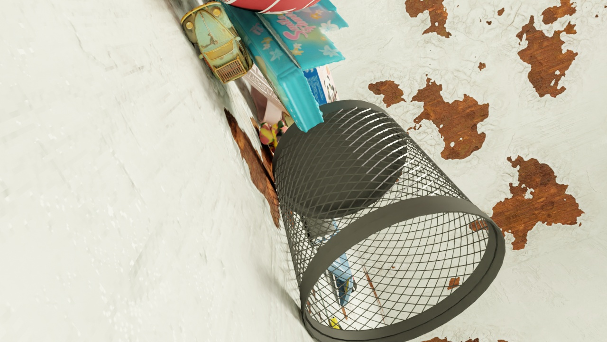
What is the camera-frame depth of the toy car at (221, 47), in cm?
46.1
